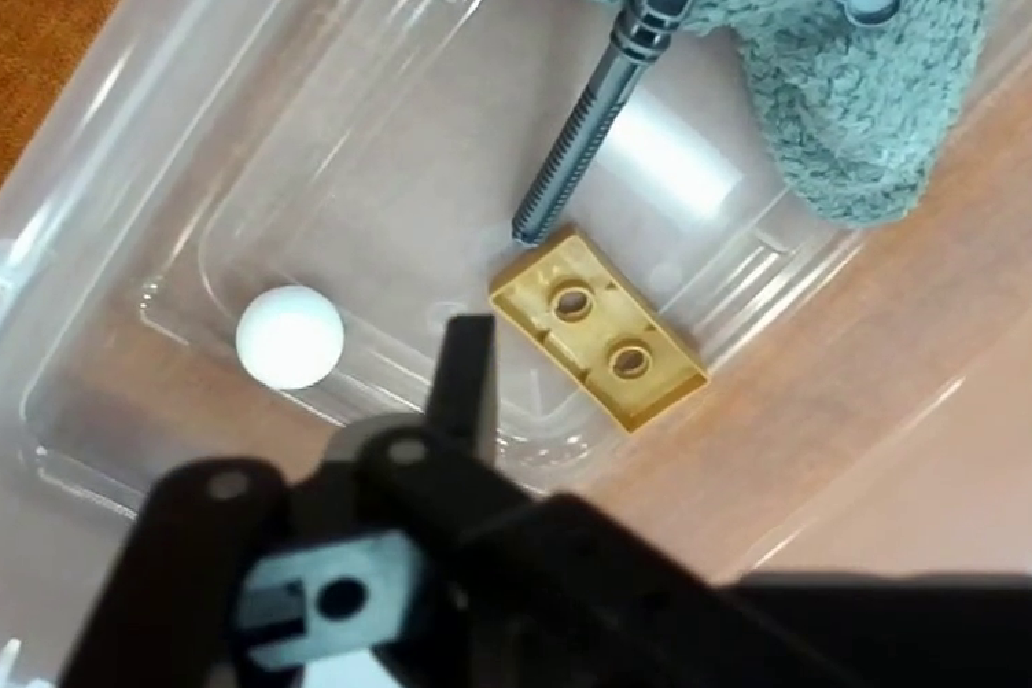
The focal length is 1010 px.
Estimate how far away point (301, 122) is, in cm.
34.1
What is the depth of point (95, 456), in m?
0.321
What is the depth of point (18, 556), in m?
0.278
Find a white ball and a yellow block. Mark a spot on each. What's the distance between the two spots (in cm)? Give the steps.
White ball: at (290, 339), depth ~ 36.0 cm
Yellow block: at (599, 333), depth ~ 36.9 cm
Gap in the image plane ~ 11.0 cm
Depth gap = 36.9 - 36.0 = 0.9 cm
Total distance = sqrt(gap in the image plane**2 + depth gap**2) = sqrt(11.0**2 + 0.9**2) = 11.0 cm
